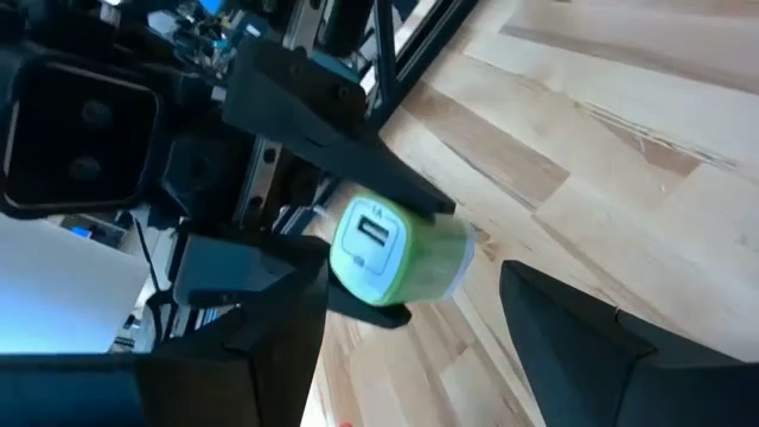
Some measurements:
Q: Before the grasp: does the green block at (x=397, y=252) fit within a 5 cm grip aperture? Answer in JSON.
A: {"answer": true}
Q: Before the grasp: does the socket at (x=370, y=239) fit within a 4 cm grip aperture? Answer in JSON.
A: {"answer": true}
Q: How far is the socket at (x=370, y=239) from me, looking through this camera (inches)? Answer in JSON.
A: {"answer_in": 4}
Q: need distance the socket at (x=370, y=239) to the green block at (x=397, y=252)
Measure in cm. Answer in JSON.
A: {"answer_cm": 1}
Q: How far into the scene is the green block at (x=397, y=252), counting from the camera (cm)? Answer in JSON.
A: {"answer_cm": 10}
